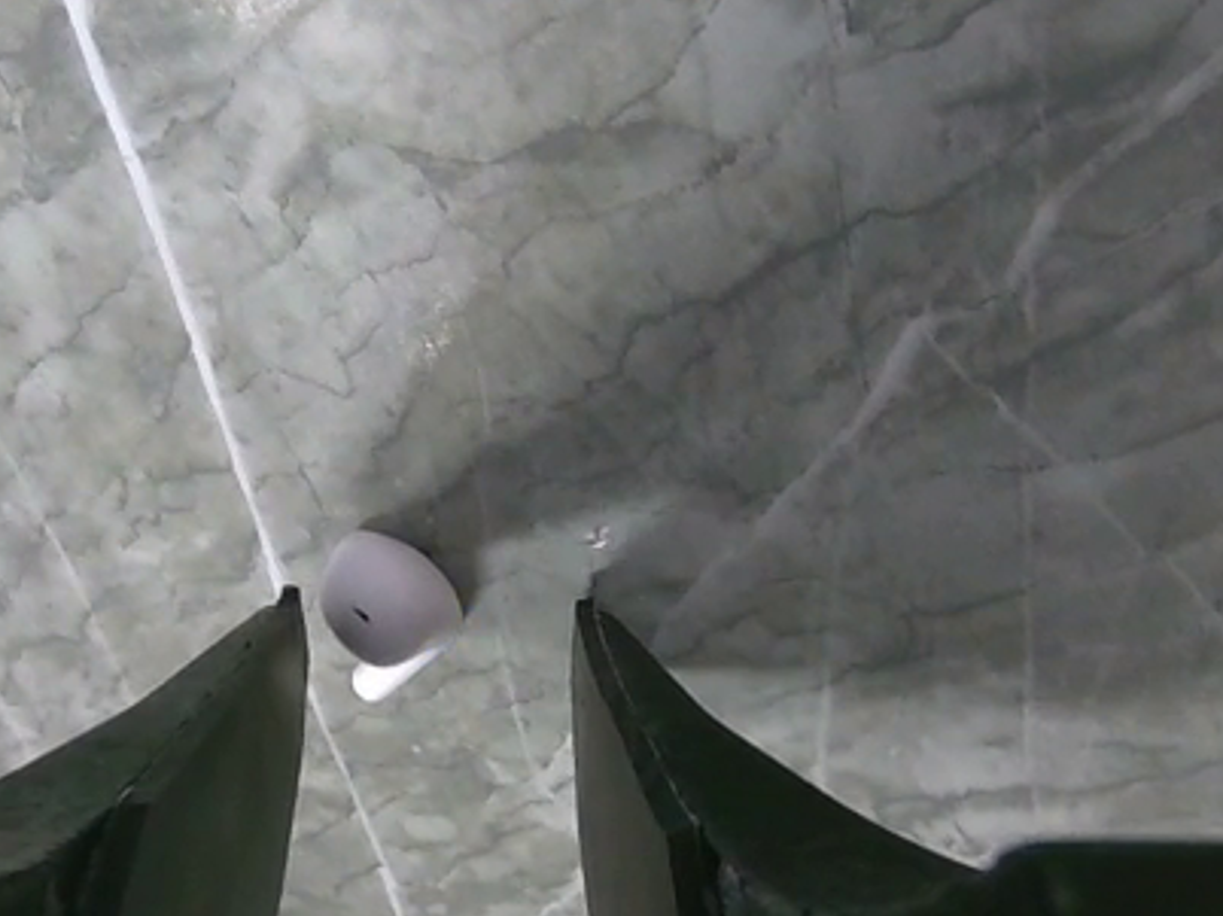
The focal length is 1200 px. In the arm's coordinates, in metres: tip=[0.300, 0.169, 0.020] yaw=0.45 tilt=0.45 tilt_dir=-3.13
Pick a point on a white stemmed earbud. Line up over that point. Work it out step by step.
White stemmed earbud: at (390, 610)
Where the gripper would land: (444, 618)
Gap right in the image ≈ -0.006 m
Gap up in the image ≈ 0.001 m
Image right, in the arm's axes = (cos(yaw), sin(yaw)) = (cos(0.45), sin(0.45)) = (0.900, 0.435)
Image up, in the arm's axes = (-sin(yaw), cos(yaw)) = (-0.435, 0.900)
Move = gap right · image right + gap up · image up = -0.006 · (0.900, 0.435) + 0.001 · (-0.435, 0.900) = (-0.006, -0.002) m
Goal = tip + move = (0.300, 0.169) + (-0.006, -0.002) = (0.294, 0.167) m
Length of the move = √((-0.006)² + (-0.002)²) = 0.006 m
Lined up already (within 0.02 m)? 0.006 < 0.02, so yes
